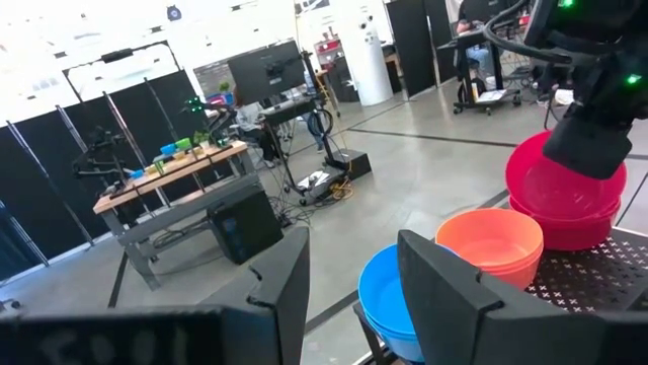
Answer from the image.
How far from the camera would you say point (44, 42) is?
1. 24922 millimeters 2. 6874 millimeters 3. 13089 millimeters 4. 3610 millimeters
4. 3610 millimeters
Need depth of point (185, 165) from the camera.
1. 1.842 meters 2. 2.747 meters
2. 2.747 meters
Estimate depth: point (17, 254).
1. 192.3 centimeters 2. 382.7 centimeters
2. 382.7 centimeters
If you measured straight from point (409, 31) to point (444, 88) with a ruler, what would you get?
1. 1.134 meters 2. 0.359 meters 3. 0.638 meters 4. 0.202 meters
1. 1.134 meters
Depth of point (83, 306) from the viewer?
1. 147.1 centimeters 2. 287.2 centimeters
2. 287.2 centimeters
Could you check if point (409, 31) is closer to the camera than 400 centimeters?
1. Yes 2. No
2. No
